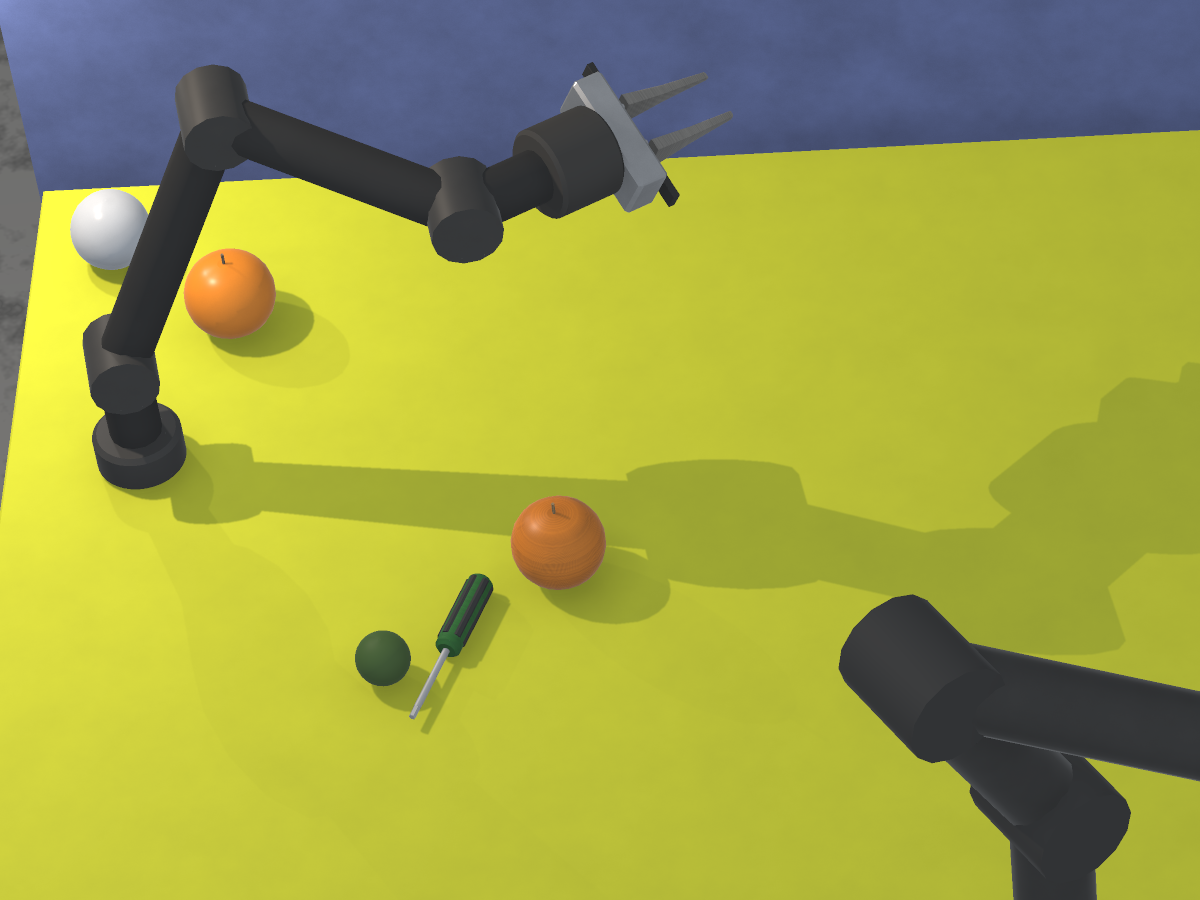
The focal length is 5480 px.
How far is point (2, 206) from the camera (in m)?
5.795
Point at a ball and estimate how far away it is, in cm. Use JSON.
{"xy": [382, 658], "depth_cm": 416.8}
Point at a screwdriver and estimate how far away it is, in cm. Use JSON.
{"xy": [458, 627], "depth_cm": 420.5}
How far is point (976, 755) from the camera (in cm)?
366.9
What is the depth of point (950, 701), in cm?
358.9
